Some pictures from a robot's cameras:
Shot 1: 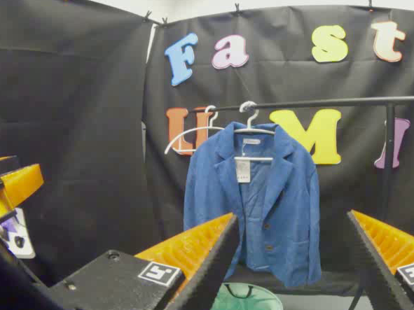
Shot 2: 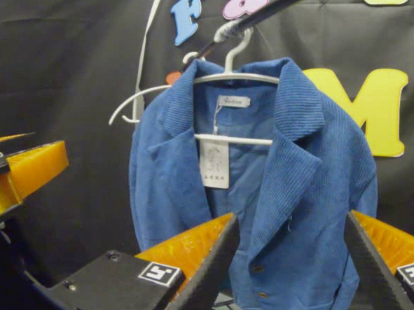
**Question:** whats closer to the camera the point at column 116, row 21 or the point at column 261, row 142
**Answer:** point at column 261, row 142

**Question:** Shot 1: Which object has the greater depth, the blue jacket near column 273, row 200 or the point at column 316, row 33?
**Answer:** point at column 316, row 33

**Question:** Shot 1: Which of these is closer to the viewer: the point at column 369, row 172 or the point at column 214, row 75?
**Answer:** point at column 369, row 172

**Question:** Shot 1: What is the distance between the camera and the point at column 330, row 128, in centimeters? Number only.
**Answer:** 94.6

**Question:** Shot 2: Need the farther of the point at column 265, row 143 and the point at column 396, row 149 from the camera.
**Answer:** point at column 396, row 149

